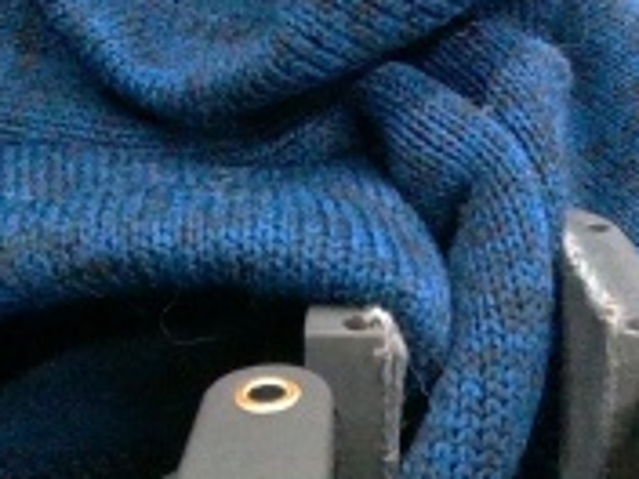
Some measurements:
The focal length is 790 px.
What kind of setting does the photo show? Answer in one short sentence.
It is a tight close-up filled mostly with folds of cloth, so the wider surroundings can't be seen.
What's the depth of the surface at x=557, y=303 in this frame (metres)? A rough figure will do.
Roughly 0.09 m.
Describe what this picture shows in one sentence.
A close-up of bunched-up blue knitted fabric, with grey gripper parts visible at the bottom and right.
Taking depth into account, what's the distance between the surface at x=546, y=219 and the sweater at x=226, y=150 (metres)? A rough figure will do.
0.04 m or so.
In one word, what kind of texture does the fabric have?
Knitted
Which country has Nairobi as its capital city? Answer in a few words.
Kenya
